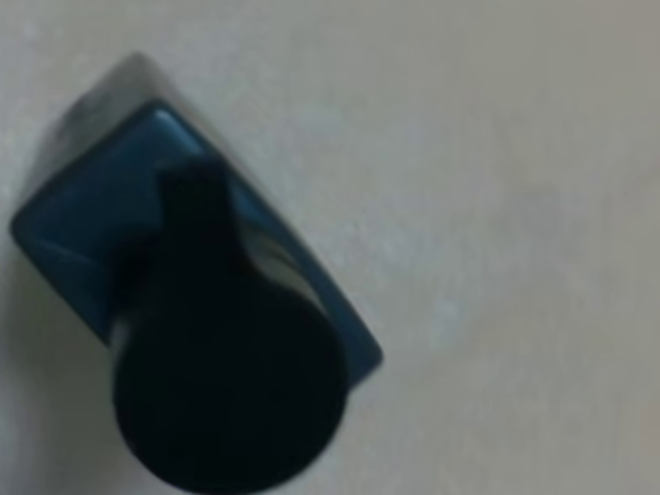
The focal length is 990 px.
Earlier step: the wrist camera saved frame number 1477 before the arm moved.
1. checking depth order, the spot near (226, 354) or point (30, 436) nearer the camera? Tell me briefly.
Should be the spot near (226, 354).
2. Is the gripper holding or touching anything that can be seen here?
No gripper clearly visible
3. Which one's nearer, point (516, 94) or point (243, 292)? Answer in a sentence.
Point (243, 292) is in front.
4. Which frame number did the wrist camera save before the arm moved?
The wrist camera saved frame number 1477.
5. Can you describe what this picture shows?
A blurry view from above of a dark blue, box-like object with a black part over it that has a rounded end and a narrow neck, on a plain pale surface.
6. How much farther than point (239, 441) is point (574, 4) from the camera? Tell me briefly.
By about 139 mm.
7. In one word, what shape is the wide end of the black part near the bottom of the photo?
Round
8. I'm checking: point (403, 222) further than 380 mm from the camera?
no
